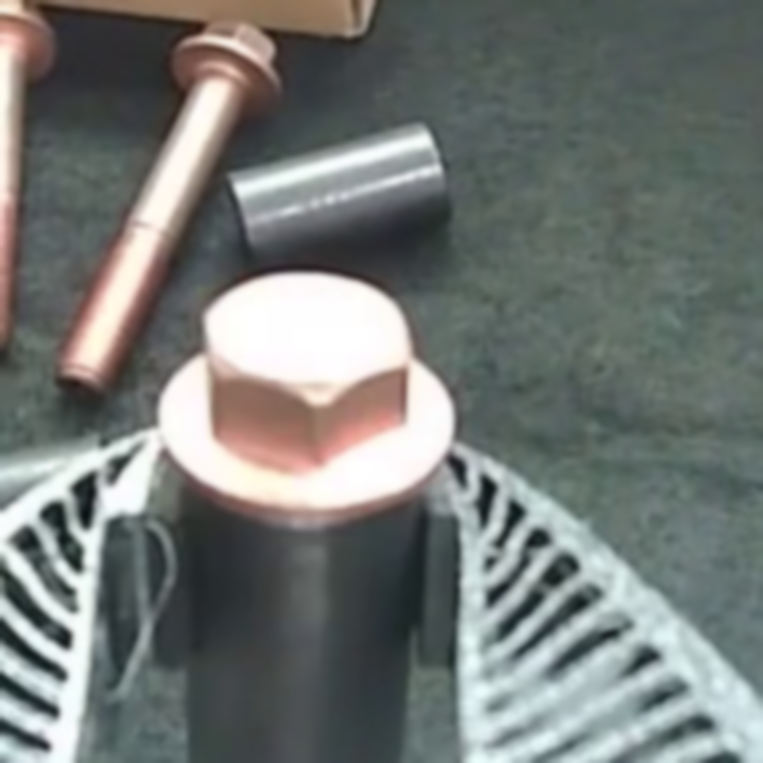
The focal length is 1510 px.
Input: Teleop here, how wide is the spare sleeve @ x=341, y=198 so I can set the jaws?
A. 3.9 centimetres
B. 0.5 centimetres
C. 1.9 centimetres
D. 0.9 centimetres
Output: C.
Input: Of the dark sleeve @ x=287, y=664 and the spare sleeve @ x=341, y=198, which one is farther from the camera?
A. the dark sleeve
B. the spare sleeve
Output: B.
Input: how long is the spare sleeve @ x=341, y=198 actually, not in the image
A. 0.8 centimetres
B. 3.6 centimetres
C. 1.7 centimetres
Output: B.
